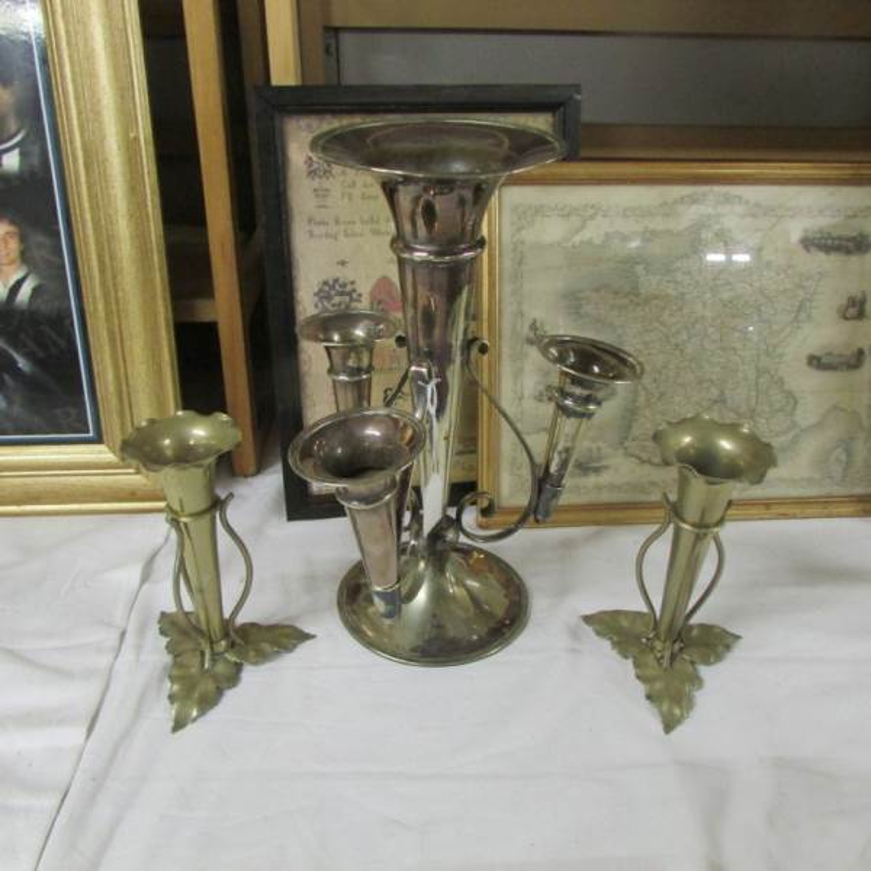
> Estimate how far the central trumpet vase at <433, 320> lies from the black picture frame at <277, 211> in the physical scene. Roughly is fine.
9 inches
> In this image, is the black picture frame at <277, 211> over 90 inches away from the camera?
no
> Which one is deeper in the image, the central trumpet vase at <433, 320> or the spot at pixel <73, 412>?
the spot at pixel <73, 412>
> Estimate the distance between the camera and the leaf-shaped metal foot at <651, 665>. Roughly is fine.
40 inches
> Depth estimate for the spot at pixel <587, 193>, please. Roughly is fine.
44 inches
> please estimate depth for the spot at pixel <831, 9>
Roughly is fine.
51 inches
